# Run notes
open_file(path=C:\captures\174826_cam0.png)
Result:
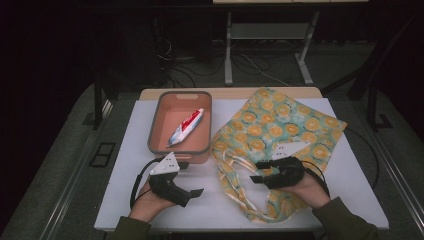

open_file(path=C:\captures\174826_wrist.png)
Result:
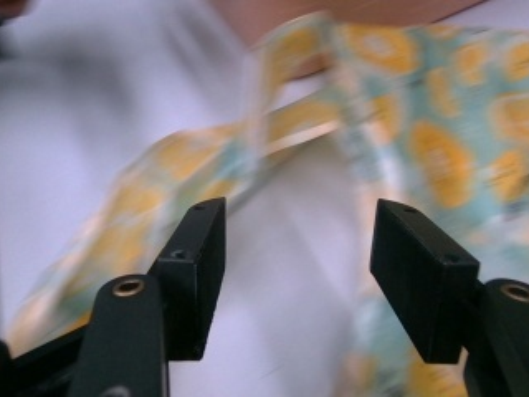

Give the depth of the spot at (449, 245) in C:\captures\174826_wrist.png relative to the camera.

Its depth is about 7.7 cm.

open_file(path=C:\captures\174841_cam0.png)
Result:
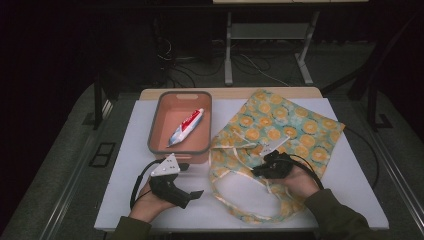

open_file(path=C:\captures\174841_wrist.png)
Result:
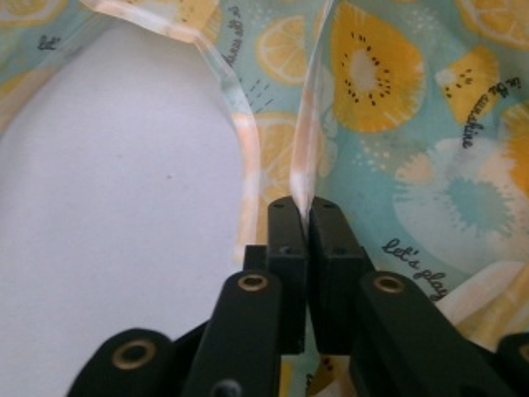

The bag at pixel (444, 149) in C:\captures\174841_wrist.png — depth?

Approximately 10.2 cm.

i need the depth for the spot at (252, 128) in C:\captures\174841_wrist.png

11.3 cm.

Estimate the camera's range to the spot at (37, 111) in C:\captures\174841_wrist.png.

The camera is 14.8 cm from the spot at (37, 111) in C:\captures\174841_wrist.png.

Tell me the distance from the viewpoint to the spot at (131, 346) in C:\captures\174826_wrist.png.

About 5.2 cm.

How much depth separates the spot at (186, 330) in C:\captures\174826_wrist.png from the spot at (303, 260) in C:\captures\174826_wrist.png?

That's about 10.2 cm.

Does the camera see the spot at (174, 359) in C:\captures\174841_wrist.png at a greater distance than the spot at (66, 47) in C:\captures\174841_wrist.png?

No

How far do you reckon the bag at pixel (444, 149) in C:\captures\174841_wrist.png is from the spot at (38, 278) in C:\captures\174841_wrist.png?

About 13.7 cm, straight-line.

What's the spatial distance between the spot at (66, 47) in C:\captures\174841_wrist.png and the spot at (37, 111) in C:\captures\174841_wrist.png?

Around 3.0 cm.

